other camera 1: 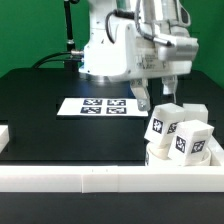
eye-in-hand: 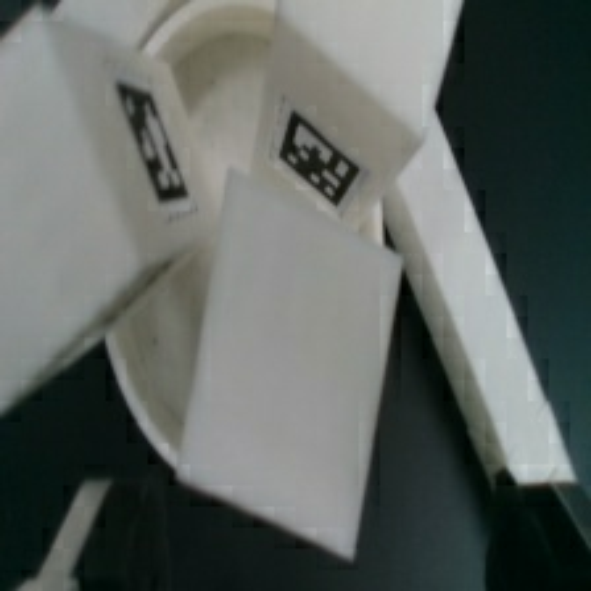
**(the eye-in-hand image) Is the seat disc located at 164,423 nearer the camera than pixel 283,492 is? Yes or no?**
No.

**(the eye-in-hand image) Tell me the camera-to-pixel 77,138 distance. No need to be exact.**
3 inches.

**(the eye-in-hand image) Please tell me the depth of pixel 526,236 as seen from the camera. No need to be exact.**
8 inches.

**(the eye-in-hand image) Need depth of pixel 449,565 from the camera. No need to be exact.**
8 inches.

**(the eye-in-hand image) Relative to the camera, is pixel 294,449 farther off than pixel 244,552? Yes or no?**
No.

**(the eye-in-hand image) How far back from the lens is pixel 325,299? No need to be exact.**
3 inches.

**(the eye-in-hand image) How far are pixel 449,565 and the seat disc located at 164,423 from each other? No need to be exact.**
5 inches.

